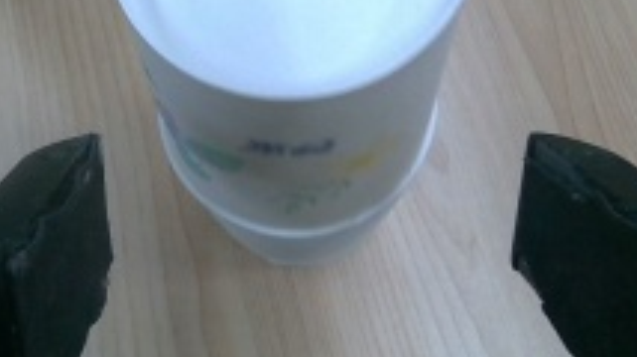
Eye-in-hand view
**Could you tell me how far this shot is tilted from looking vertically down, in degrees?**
12

